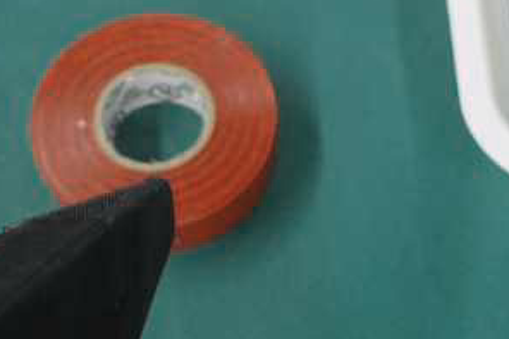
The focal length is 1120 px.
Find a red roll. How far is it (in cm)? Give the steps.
Position in the image: (143, 61)
Edges: (46, 77), (270, 166)
Size in the image = sqrt((270 - 46)**2 + (166 - 77)**2) = 241 px
True size ~ 7.3 cm
Distance from the camera = focal length * true size / size in the image = 1120 * 7.3 / 241 = 33.9 cm
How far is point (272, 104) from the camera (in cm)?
33.6
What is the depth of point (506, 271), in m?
0.332
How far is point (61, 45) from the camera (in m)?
0.360
